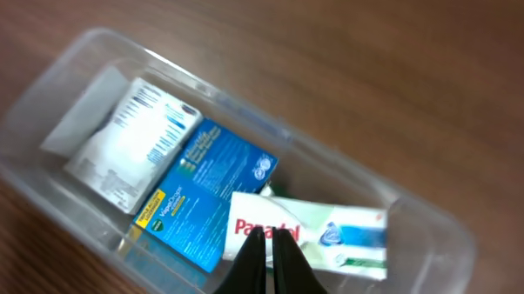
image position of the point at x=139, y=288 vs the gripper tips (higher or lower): lower
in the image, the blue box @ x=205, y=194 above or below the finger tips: above
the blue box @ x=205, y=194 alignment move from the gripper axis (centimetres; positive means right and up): (-6.1, -7.6)
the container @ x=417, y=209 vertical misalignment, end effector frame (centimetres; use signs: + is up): -10.7
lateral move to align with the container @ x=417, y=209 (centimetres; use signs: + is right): +13.7
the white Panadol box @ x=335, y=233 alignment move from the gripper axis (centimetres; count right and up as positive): (+4.4, -8.1)
